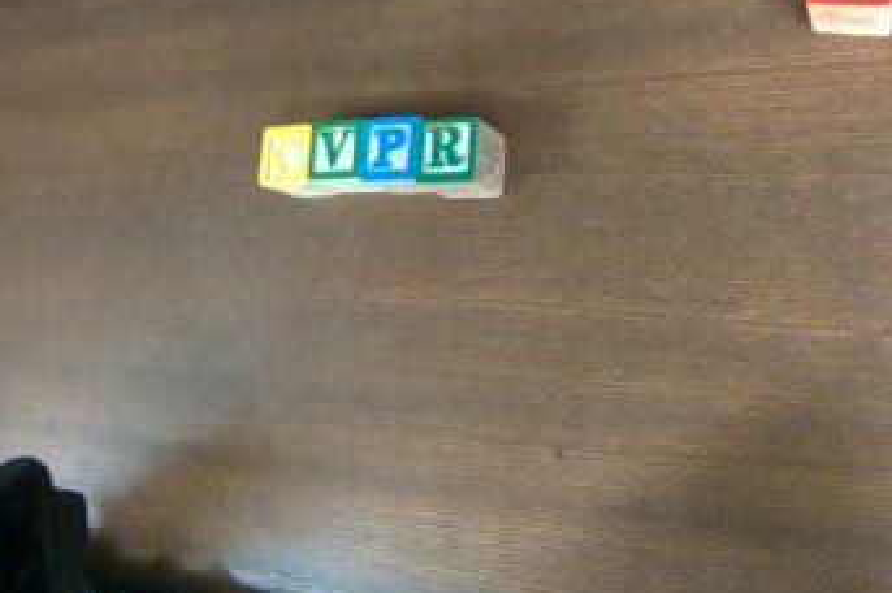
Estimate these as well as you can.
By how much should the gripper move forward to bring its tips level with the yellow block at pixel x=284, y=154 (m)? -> 0.321 m
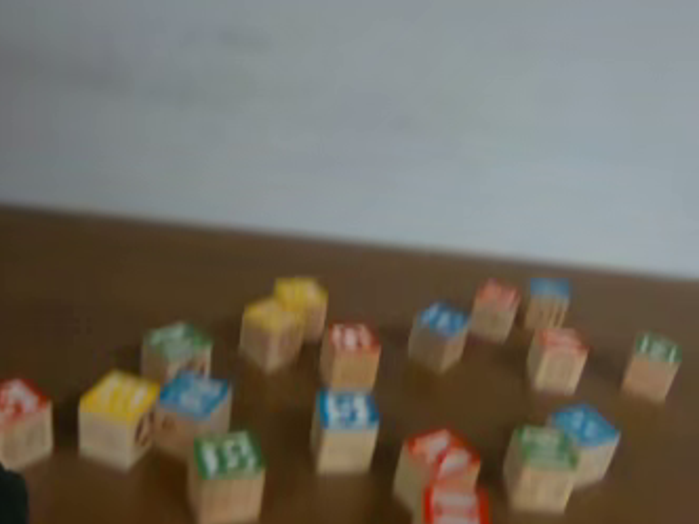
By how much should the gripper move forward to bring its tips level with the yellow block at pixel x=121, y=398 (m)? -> 0.215 m
